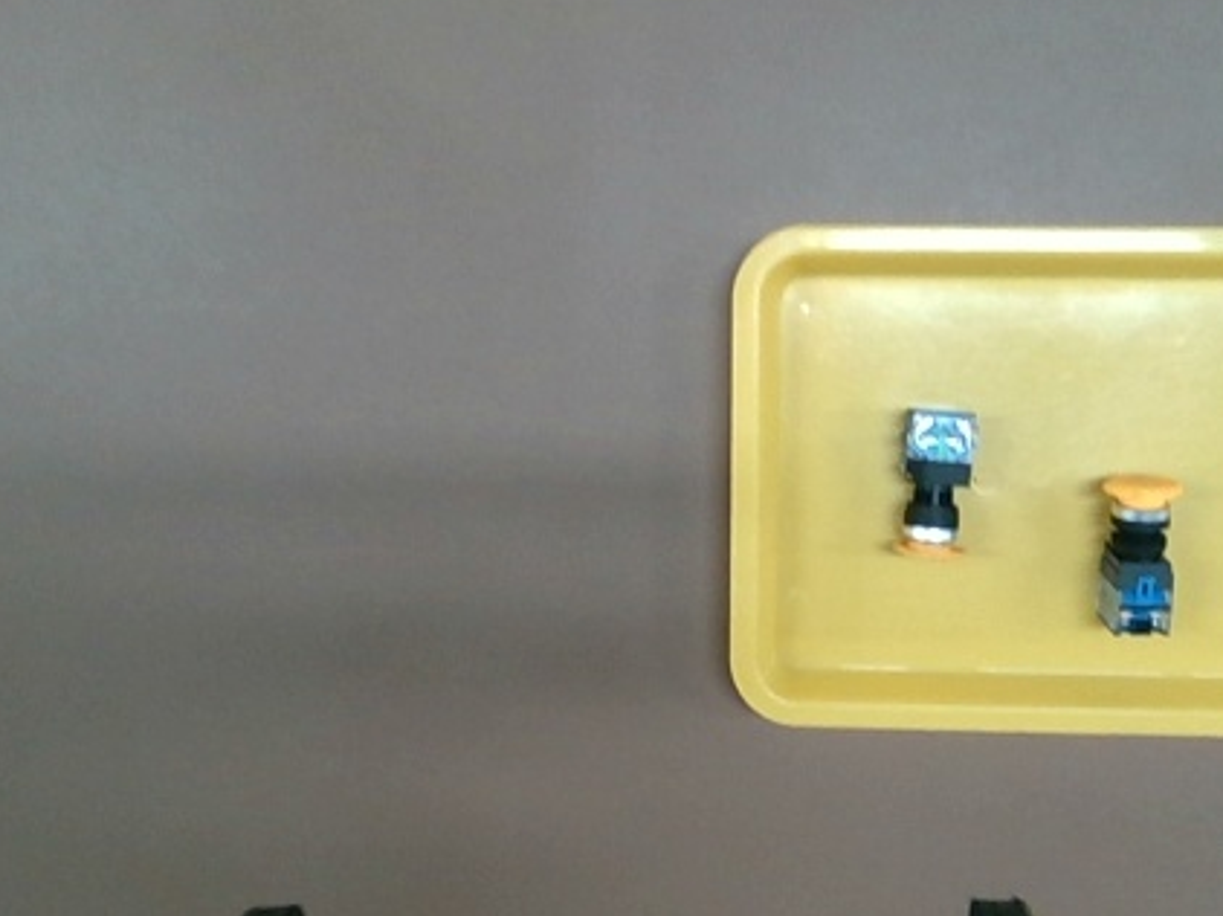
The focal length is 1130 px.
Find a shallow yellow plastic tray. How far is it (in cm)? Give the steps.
Pixel: (1207, 357)
Edges: (1061, 732), (1067, 231)
Apparent span = √((1067 - 1061)² + (732 - 231)²) = 501 px
Real span ≈ 26.4 cm
Depth = focal length × real span / apparent span = 1130 × 26.4 / 501 = 59.5 cm
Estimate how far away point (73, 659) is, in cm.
65.9
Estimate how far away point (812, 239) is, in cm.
57.0
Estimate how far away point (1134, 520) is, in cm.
57.3
